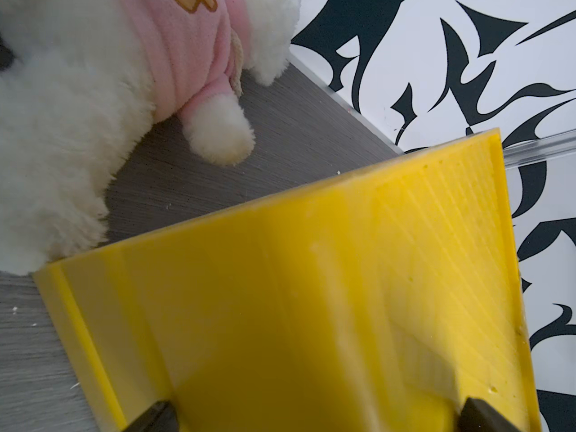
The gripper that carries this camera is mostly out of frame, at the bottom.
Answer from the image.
**What vertical offset, in the gripper frame, lies between the white plush toy at 126,56 and the gripper's approach axis?**
100 millimetres up

**How far must the end effector move forward until its tips are level with the white plush toy at 126,56?**
~123 millimetres

**gripper has to go right for the white plush toy at 126,56?**
no

